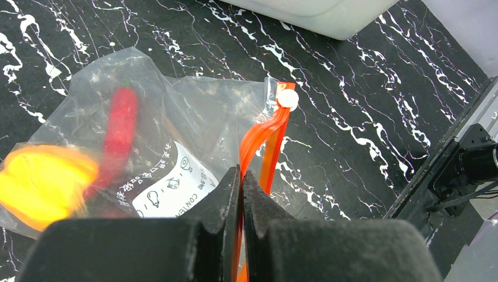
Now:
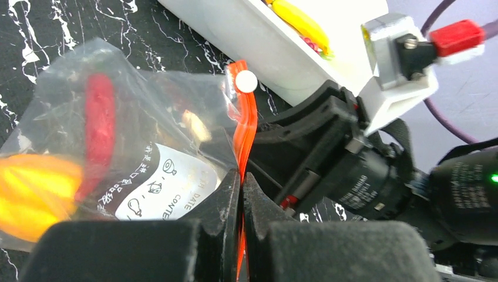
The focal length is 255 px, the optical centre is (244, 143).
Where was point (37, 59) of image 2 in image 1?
[60, 72]
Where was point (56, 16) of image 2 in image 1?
[62, 27]
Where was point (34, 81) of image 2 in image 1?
[63, 92]
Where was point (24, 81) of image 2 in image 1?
[55, 96]
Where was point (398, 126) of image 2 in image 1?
out of view
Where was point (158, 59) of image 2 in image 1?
[167, 34]
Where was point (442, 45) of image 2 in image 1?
moved
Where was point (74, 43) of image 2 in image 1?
[85, 47]
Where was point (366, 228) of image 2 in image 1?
on the gripper
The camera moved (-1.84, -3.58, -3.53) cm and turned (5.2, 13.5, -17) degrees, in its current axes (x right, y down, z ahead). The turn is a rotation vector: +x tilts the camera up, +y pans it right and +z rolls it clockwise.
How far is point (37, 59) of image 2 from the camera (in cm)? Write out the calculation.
Same point in image 1: (60, 72)
Lens distortion: small
With the camera's turn undone = (60, 72) rotated by (-5.2, -13.5, 17) degrees = (-8, 14)
Disparity in x = -8 - 37 = -45 px
Pixels from centre = -8 - 244 = -252 px
Depth = (focal length · move right - pixels from centre · move ahead) / disparity = (255 · (-1.84) - (-252) · (-3.53)) / (-45) = (-469.2 - 889.56) / (-45) = -1358.76 / (-45) = 30.2 cm
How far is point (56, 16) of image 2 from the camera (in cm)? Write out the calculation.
Same point in image 1: (62, 27)
Lens distortion: small
With the camera's turn undone = (62, 27) rotated by (-5.2, -13.5, 17) degrees = (16, -31)
Disparity in y = -31 - 16 = -47 px
Pixels from centre = -31 - 143 = -174 px
Depth = (focal length · move down - pixels from centre · move ahead) / disparity = (255 · (-3.58) - (-174) · (-3.53)) / (-47) = (-912.9 - 614.22) / (-47) = -1527.12 / (-47) = 32.5 cm
